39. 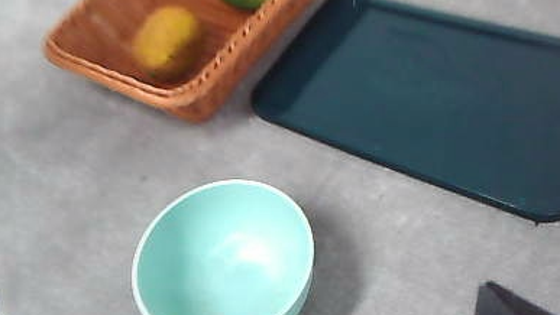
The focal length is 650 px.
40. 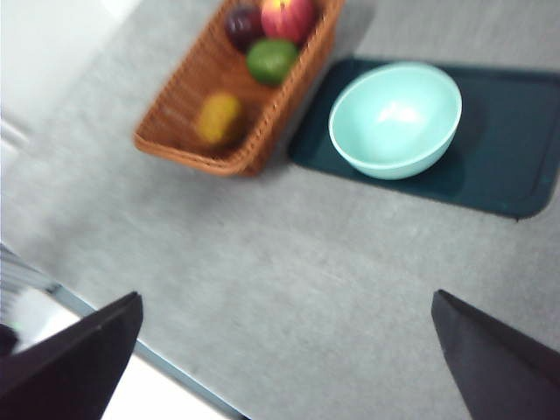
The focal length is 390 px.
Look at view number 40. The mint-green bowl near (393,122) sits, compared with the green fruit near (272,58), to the right in the photo.
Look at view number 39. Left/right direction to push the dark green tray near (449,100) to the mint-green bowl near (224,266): left.
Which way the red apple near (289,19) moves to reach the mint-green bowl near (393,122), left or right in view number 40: right.
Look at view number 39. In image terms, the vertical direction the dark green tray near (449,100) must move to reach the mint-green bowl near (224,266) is down.
